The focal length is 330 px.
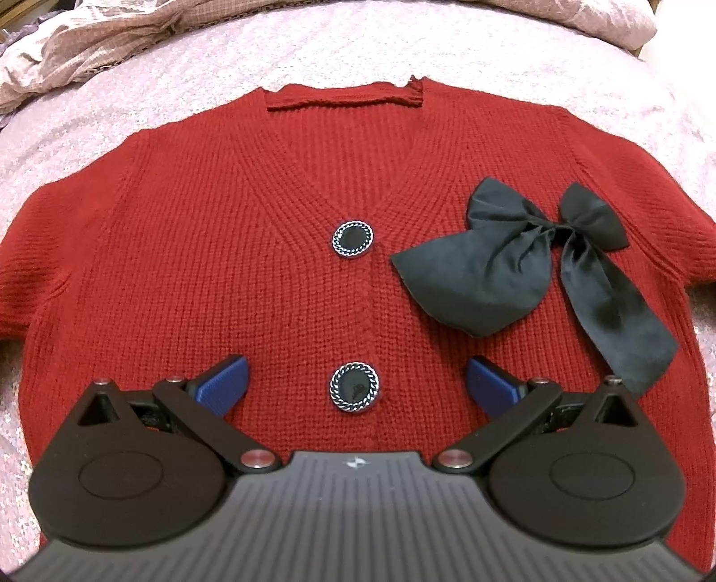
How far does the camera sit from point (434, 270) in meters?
0.156

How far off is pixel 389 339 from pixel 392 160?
0.118 m

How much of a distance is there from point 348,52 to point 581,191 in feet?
0.917

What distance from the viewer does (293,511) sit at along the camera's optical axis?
1.80 inches

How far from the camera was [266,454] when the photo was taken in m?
0.062

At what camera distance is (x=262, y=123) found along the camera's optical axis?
0.726ft

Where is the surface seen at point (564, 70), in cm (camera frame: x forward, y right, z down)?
(31.0, 27.2, -27.7)

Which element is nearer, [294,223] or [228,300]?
[228,300]

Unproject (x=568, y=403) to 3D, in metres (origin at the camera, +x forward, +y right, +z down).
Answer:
(0.080, 0.063, 0.036)

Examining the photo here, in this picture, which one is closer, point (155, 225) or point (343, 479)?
point (343, 479)

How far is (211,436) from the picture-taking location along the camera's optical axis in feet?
0.214

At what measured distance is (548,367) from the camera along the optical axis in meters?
0.136

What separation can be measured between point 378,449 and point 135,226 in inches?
7.42

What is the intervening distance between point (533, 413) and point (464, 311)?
2.79 inches

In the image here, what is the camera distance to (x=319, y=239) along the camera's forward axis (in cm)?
17.0

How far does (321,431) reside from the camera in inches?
4.97

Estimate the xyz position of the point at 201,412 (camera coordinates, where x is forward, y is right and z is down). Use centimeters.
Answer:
(7.4, -4.0, 3.3)

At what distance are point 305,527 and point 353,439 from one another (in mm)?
86

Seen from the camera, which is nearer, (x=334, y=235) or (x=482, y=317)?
(x=482, y=317)

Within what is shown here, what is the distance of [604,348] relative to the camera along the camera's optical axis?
0.428 feet

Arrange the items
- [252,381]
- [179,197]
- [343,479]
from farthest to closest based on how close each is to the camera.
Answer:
[179,197]
[252,381]
[343,479]

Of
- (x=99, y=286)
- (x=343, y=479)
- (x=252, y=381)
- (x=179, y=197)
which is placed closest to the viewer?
(x=343, y=479)

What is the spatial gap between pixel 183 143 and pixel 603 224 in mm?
298
